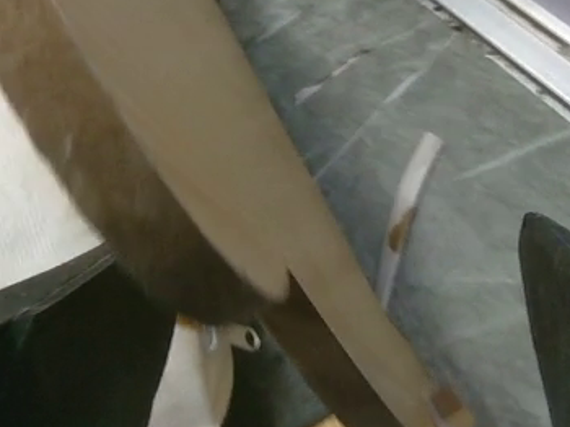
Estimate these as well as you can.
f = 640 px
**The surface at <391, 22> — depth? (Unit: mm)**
371

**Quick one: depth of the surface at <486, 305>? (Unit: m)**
0.285

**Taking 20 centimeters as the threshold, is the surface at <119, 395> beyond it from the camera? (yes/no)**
No.

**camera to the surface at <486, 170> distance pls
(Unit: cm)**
31.1

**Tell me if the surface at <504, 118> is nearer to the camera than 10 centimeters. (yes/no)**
No.

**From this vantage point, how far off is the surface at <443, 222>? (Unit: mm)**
309

